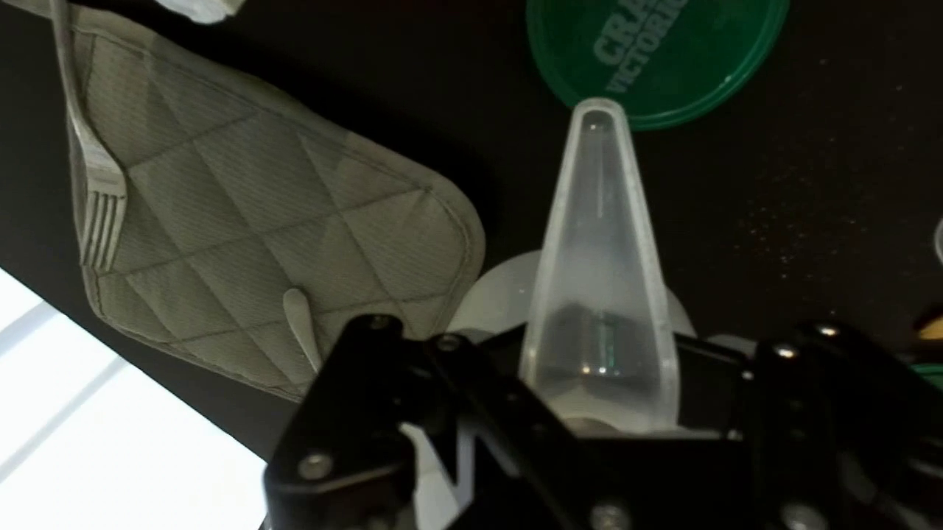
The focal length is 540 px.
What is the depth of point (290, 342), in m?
0.316
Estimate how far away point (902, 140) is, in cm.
19.9
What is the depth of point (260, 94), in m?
0.228
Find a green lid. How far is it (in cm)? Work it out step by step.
Pixel: (656, 58)
Edge pixels: (536, 65), (760, 65)
Apparent size = 760 - 536 = 224 px
Real size ~ 8.0 cm
Depth = focal length * real size / apparent size = 540 * 8.0 / 224 = 19.3 cm
